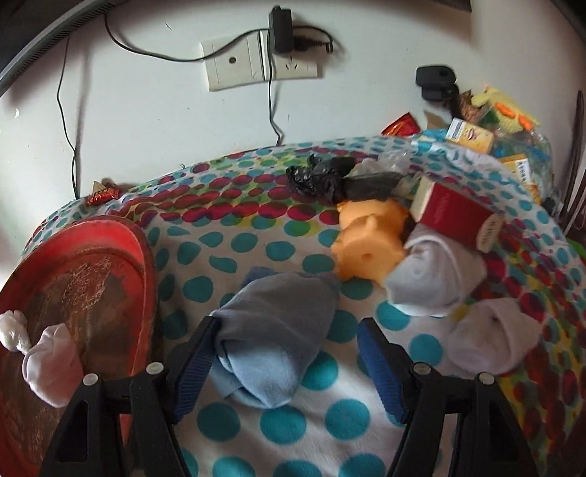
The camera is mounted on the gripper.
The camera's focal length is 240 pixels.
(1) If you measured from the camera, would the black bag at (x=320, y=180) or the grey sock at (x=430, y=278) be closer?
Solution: The grey sock
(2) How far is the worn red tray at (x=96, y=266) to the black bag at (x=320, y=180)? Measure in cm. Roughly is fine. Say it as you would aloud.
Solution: Twenty-five centimetres
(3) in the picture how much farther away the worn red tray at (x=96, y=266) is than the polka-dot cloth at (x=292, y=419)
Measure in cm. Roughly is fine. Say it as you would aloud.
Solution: Ten centimetres
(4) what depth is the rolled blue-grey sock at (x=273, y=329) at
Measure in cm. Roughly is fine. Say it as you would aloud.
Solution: Eleven centimetres
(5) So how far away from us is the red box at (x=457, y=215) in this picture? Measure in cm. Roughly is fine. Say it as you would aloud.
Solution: Twelve centimetres
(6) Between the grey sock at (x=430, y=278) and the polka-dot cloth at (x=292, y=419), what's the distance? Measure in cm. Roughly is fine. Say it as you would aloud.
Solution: Eleven centimetres
